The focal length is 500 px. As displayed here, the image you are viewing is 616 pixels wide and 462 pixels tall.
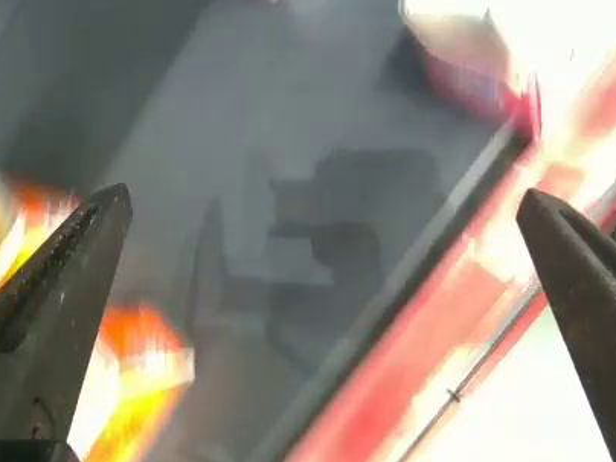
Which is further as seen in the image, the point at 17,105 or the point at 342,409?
the point at 17,105

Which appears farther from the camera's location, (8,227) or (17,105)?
(17,105)

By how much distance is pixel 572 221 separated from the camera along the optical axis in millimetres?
114

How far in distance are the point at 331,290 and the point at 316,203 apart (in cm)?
3.6

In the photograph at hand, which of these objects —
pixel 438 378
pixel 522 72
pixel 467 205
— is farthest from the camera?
pixel 438 378

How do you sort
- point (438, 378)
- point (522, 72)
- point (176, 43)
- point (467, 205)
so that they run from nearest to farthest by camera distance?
1. point (522, 72)
2. point (467, 205)
3. point (438, 378)
4. point (176, 43)

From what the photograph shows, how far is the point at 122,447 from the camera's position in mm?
207

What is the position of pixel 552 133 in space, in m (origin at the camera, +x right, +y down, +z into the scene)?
(0.084, -0.034, 0.175)

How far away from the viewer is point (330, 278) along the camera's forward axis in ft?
0.64

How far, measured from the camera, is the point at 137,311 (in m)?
0.21

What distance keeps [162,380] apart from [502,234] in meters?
0.14

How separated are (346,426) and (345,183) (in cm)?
9.7

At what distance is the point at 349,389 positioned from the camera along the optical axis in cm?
19.0

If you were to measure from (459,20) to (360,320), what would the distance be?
0.349 ft

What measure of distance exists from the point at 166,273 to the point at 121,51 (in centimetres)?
13.1

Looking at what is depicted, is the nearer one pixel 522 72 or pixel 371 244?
pixel 522 72

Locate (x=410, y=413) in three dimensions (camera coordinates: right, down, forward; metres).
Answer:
(0.044, 0.079, 0.216)

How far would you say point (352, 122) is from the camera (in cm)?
20.3

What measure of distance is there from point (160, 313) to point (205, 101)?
0.339 feet

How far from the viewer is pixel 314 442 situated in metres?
0.20

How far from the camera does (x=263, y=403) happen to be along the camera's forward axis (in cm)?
19.7

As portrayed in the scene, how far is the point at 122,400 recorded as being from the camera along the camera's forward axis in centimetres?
18.3

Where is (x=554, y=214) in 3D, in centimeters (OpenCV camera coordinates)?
(5.6, -0.4, 11.6)
